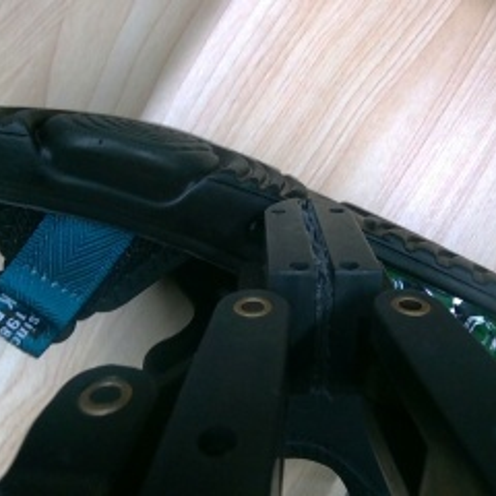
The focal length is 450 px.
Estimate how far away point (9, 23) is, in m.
0.18
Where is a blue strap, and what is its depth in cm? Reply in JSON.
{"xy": [46, 284], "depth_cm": 10.3}
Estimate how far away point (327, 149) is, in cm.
18.3
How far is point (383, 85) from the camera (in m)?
0.19
